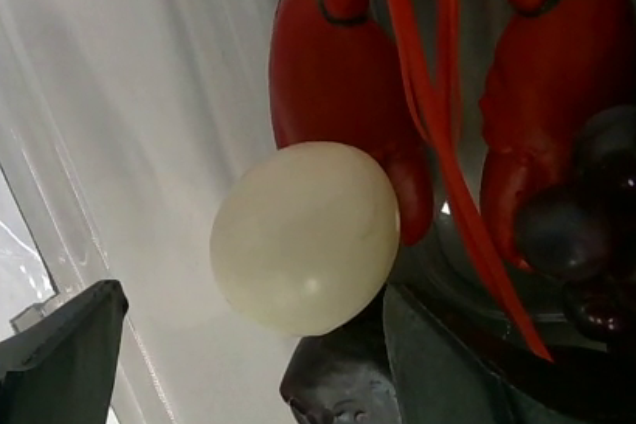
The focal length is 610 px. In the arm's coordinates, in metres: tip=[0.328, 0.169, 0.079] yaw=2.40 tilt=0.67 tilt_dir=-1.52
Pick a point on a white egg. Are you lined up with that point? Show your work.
White egg: at (304, 236)
Where the gripper would land if lowered straight down: (251, 295)
Error right in the image: about 0.011 m
Error up in the image: about 0.017 m
Image right, in the arm's axes = (cos(yaw), sin(yaw)) = (cos(2.40), sin(2.40)) = (-0.737, 0.675)
Image up, in the arm's axes = (-sin(yaw), cos(yaw)) = (-0.675, -0.737)
Move = error right * image right + error up * image up = 0.011 * (-0.737, 0.675) + 0.017 * (-0.675, -0.737) = (-0.020, -0.005) m
Target = tip + move = (0.328, 0.169) + (-0.020, -0.005) = (0.308, 0.164) m
Distance to move = sqrt((-0.020)^2 + (-0.005)^2) = 0.021 m
Lined up (within 0.02 m)? 0.021 >= 0.02, so no
